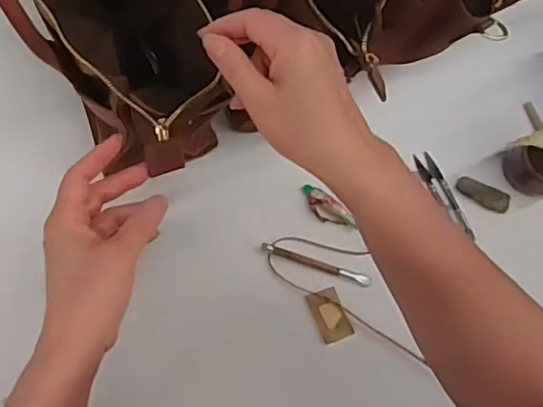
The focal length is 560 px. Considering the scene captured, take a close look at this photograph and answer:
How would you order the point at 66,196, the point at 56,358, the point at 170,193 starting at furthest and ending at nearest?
the point at 170,193 → the point at 66,196 → the point at 56,358

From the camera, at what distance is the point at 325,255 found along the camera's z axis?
1.967 feet

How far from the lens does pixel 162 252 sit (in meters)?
0.57

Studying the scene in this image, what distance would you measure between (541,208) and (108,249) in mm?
508

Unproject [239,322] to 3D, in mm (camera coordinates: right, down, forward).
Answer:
(-37, 113, 574)

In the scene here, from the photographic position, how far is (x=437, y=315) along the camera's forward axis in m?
0.39

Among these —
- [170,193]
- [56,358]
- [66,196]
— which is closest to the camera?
[56,358]

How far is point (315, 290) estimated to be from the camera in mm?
596

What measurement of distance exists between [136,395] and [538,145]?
0.47m

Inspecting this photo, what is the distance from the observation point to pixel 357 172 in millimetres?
349

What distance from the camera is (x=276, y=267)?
1.947ft

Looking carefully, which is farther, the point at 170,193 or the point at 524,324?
the point at 170,193

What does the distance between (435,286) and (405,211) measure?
0.05 metres

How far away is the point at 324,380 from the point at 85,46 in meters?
0.37

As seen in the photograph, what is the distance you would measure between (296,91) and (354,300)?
0.30 metres

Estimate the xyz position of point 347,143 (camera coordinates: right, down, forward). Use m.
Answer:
(0.042, -0.037, 0.350)

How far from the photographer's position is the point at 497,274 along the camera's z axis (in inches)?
15.49

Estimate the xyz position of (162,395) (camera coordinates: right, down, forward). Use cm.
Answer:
(-10.7, 17.9, 55.2)

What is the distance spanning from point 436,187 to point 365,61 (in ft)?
0.76

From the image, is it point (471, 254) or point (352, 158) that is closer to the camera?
point (352, 158)

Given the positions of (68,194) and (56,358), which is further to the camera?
(68,194)

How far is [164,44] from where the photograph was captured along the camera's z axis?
22.02 inches

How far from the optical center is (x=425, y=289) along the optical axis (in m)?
0.38
